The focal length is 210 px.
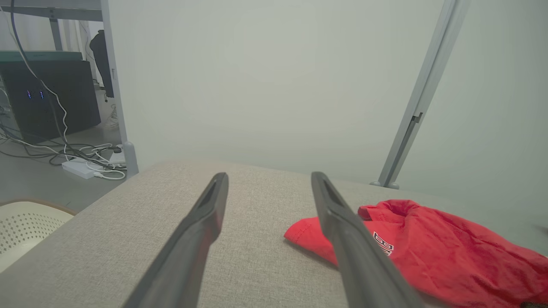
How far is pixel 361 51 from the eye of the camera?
59.5 centimetres

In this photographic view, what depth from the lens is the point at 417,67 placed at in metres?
0.597

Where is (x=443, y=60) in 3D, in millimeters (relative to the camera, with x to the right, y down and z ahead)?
(488, -298, 587)

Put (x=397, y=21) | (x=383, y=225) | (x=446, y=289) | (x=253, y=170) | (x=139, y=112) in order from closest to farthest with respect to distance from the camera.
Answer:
1. (x=446, y=289)
2. (x=383, y=225)
3. (x=253, y=170)
4. (x=397, y=21)
5. (x=139, y=112)

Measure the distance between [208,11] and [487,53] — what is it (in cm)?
80.2

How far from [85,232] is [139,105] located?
0.597m

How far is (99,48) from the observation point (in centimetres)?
120.0

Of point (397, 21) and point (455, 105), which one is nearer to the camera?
point (397, 21)

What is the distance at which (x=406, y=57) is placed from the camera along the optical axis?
590 millimetres

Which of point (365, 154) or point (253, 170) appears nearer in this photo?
point (253, 170)

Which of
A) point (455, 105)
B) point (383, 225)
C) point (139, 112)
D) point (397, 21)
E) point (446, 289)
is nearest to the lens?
point (446, 289)

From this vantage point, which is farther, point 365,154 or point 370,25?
point 365,154

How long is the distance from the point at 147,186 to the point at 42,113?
109.5 centimetres

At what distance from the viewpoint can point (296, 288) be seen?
215mm

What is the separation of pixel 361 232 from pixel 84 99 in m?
1.999

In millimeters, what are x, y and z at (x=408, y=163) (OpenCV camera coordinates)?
(468, -1, 728)

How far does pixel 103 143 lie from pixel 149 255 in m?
1.472

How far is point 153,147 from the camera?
2.590 ft

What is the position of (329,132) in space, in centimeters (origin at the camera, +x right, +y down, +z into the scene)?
(18.2, -10.2, 70.0)

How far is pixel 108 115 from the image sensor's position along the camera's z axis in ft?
5.470

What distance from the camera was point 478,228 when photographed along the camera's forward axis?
23.8 centimetres

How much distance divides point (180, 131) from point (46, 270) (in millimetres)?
595

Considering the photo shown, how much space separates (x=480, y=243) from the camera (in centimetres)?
21.8
